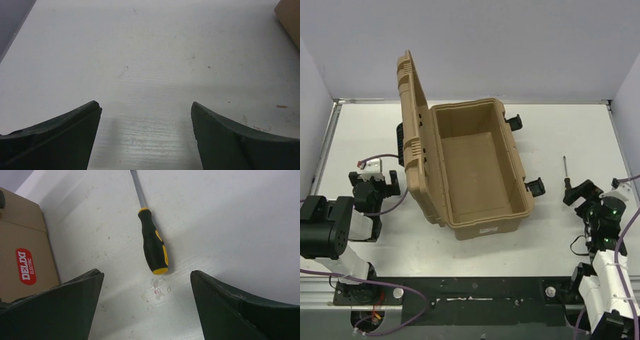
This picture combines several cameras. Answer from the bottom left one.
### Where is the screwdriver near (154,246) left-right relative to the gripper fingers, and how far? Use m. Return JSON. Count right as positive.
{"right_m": 0.010}

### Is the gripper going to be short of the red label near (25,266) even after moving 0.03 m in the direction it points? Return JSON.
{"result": true}

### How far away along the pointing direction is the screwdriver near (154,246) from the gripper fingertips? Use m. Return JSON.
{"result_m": 0.054}

